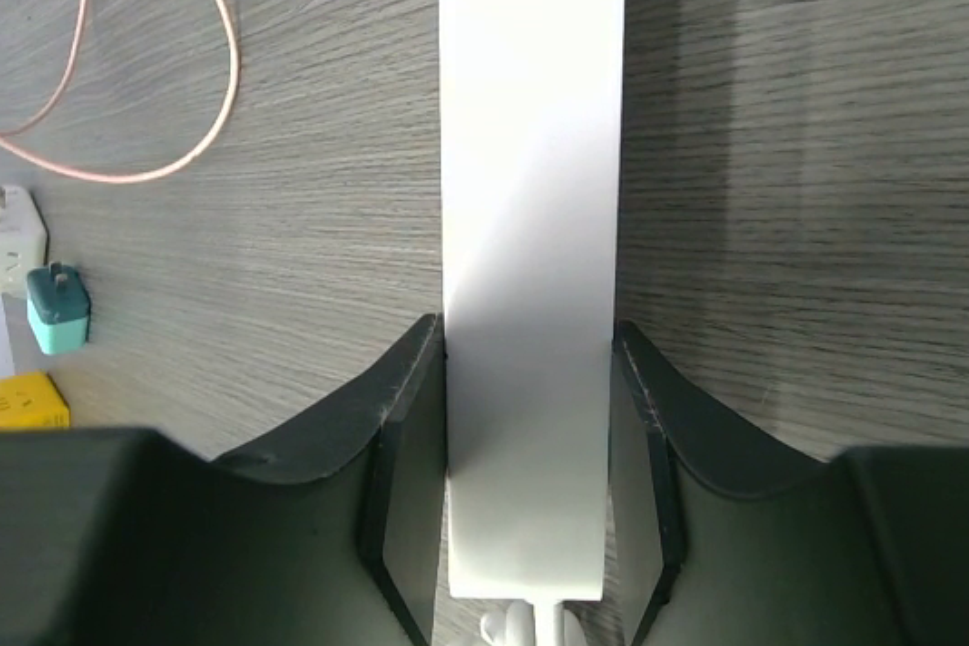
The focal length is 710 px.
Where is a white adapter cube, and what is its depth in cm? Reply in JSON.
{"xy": [4, 233], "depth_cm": 48.6}
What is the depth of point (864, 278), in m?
0.131
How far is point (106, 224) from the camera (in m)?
0.416
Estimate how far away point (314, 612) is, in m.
0.064
